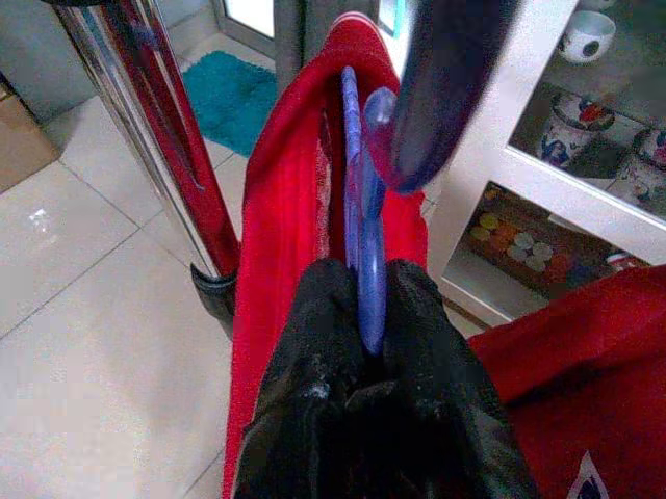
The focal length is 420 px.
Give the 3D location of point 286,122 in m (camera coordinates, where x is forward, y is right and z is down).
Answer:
(0.146, -0.017, -0.043)

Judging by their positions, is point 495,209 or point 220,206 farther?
point 495,209

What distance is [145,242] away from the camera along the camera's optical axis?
3.389 feet

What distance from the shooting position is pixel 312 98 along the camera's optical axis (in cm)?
14.7

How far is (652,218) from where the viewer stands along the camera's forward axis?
51.4 cm

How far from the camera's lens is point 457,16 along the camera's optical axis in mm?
53

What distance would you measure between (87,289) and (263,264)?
1003 millimetres

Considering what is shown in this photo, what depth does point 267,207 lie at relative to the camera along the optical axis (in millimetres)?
145

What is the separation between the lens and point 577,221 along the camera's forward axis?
0.57 m

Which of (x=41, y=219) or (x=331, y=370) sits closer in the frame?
(x=331, y=370)

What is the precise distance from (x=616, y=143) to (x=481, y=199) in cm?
21.5

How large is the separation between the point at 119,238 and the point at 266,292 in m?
1.04

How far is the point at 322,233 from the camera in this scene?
0.475 ft

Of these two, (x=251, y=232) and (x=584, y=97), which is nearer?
(x=251, y=232)

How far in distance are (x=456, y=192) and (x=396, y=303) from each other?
62.8 cm

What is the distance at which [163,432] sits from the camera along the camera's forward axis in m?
0.82

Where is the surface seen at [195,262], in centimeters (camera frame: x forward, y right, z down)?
(18.7, -6.3, 0.8)

